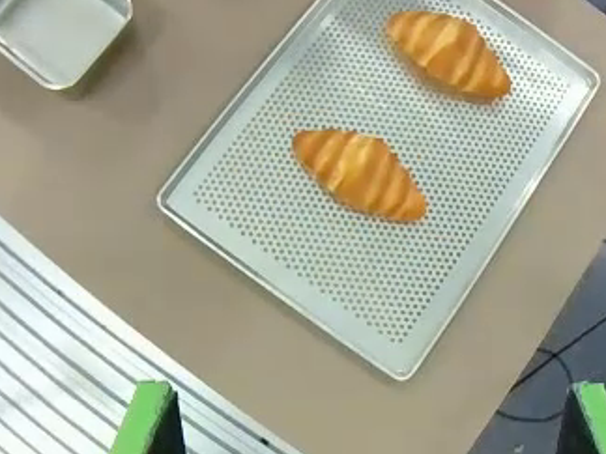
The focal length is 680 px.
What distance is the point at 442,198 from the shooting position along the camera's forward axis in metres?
0.681

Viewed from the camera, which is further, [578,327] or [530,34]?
[578,327]

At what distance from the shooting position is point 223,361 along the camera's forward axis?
0.653 m

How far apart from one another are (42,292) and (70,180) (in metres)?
0.190

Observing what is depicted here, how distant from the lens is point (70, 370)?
78.0 centimetres

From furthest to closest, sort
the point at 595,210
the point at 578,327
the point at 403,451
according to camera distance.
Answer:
the point at 578,327 > the point at 595,210 > the point at 403,451

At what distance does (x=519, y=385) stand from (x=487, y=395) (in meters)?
0.964

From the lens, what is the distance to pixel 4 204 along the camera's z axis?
0.673 m

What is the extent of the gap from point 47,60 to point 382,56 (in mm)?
367

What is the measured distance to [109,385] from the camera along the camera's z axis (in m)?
0.779

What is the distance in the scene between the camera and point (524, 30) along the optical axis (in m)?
0.715

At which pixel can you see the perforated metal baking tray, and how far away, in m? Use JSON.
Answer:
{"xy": [337, 275], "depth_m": 0.667}

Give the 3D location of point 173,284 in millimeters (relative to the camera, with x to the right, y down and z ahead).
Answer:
(-130, 58, 664)

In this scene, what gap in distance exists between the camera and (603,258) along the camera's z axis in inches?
62.28

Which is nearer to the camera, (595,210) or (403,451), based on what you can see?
(403,451)

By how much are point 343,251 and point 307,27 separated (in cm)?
24.5

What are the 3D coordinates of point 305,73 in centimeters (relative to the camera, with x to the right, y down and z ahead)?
(0.1, -16.1, 70.0)

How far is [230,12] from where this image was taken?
2.334 feet
